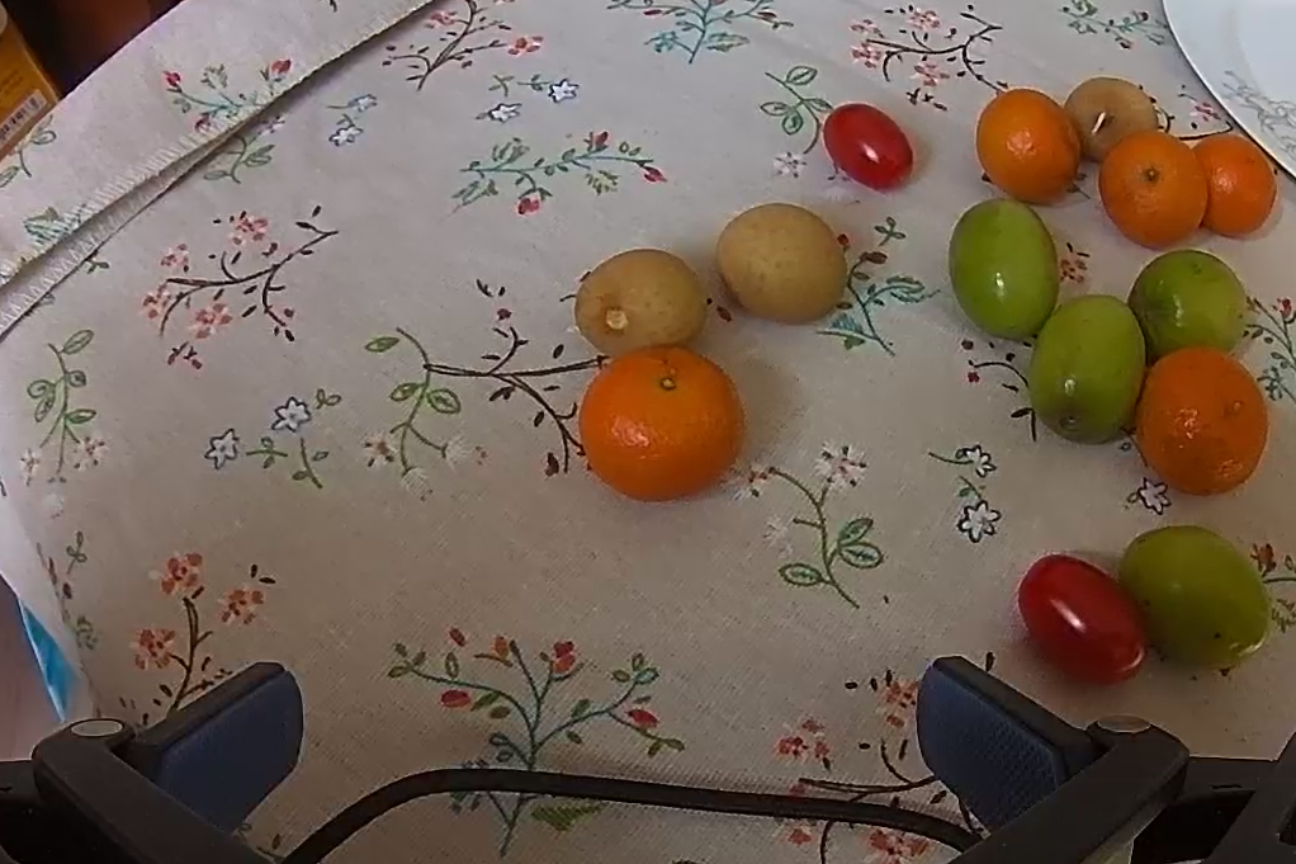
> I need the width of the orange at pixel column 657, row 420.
Approximately 0.034 m
